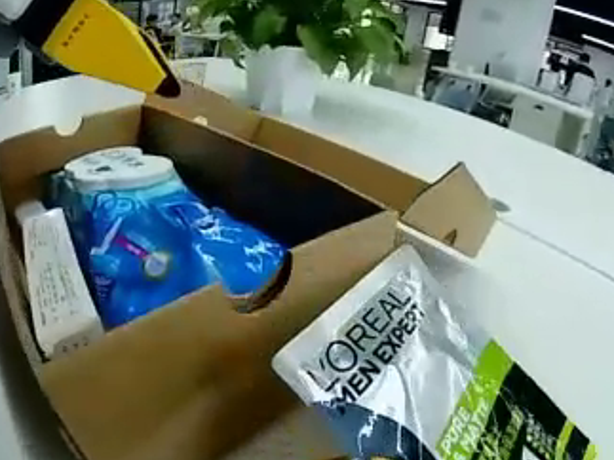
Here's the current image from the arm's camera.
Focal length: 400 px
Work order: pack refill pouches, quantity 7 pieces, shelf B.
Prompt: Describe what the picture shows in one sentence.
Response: An open cardboard box holding blue packs and a slim white carton sits on a white table beside a silver L'Oréal Men Expert pouch, with a potted plant and an office behind.

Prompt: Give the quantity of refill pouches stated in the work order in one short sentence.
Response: The quantity is 7 pieces.

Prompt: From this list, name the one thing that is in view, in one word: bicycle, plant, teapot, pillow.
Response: Plant

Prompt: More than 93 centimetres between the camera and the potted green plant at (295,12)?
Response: No.

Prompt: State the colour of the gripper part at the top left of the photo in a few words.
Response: Yellow with black

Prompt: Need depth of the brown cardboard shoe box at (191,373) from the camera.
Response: 12 centimetres.

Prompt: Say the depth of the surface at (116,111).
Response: 33 centimetres.

